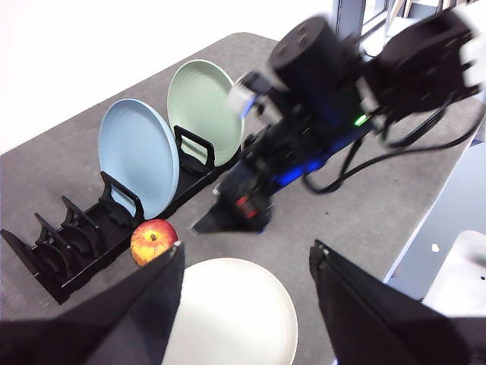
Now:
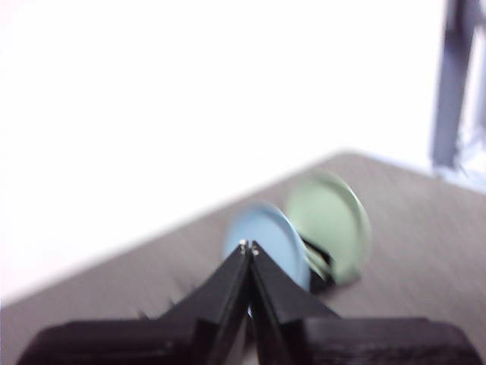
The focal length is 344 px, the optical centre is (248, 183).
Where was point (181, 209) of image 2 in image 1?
[52, 112]
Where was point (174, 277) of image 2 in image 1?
[48, 187]
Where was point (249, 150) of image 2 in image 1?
[125, 36]
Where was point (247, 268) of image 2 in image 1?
on the gripper
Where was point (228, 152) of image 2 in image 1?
[98, 39]
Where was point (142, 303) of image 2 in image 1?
[13, 218]
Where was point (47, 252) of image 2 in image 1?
out of view
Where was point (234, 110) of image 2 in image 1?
out of view
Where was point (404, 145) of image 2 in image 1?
hidden
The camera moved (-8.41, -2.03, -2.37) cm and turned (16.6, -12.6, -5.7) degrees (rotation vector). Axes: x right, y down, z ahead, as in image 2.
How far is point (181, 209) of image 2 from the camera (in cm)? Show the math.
Match in image 1: (52, 112)
Lens distortion: small
Without the rotation = (52, 112) rotated by (-16.6, 12.6, 5.7) degrees = (148, 201)
Disparity in x = 148 - 181 = -33 px
Pixels from centre = 148 - 248 = -100 px
Depth = (focal length * move right - pixels from centre * move ahead) / disparity = (344 * (-8.41) - (-100) * (-2.37)) / (-33) = (-2893.04 - 237) / (-33) = -3130.04 / (-33) = 94.8 cm
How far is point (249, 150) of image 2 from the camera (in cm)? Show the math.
Match in image 1: (125, 36)
Lens distortion: small
Without the rotation = (125, 36) rotated by (-16.6, 12.6, 5.7) degrees = (220, 141)
Disparity in x = 220 - 249 = -29 px
Pixels from centre = 220 - 248 = -28 px
Depth = (focal length * move right - pixels from centre * move ahead) / disparity = (344 * (-8.41) - (-28) * (-2.37)) / (-29) = (-2893.04 - 66.36) / (-29) = -2959.4 / (-29) = 102.0 cm
